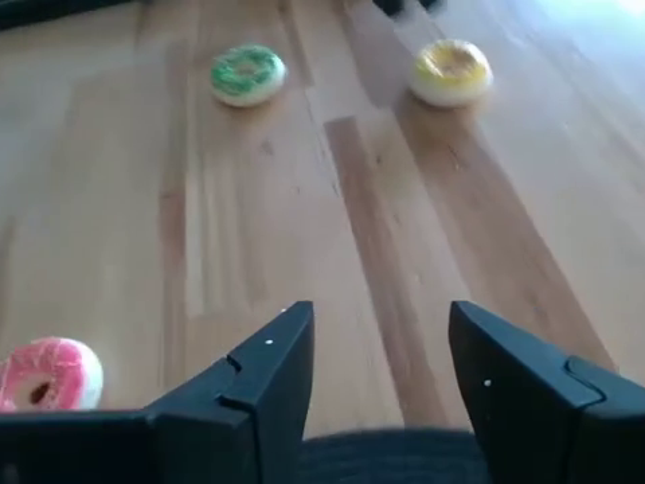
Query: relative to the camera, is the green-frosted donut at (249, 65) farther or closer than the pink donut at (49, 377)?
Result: farther
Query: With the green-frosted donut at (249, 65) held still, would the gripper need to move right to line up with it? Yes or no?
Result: no
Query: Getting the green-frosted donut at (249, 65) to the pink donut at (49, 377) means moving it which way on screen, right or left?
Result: left
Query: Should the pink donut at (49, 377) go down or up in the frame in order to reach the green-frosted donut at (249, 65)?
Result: up
